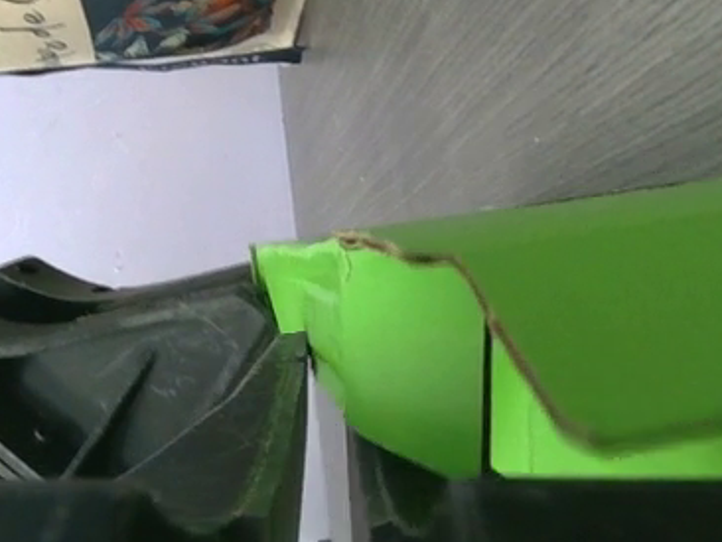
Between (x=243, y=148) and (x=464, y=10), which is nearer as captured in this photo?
(x=464, y=10)

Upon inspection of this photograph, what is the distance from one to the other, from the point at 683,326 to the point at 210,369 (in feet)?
0.48

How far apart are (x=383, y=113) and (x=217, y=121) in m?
0.42

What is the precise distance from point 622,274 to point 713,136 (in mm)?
79

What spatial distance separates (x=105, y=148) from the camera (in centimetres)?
73.0

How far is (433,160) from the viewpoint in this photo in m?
0.30

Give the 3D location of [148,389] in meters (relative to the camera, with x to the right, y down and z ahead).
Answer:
(-0.057, 0.032, 0.207)

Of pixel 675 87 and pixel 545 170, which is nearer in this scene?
pixel 675 87

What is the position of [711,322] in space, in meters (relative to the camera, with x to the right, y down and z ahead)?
(0.032, 0.005, 0.072)

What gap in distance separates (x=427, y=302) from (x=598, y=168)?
0.10 meters

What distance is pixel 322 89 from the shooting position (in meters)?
0.50

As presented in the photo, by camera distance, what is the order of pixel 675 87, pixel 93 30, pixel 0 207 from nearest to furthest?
pixel 675 87 < pixel 93 30 < pixel 0 207

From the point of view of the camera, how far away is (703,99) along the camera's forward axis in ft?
0.47

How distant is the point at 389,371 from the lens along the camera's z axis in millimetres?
102

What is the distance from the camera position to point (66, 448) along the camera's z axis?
21.6cm

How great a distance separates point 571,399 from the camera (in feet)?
0.22

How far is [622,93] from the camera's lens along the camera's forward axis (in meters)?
0.17

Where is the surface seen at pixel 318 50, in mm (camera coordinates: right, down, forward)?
(-28, -145, 505)

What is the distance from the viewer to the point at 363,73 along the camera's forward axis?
0.39 m

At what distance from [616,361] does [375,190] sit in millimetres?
328

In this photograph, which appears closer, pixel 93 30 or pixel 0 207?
pixel 93 30

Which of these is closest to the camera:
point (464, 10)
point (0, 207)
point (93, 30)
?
point (464, 10)

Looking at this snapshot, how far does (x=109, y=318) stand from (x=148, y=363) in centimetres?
1.8
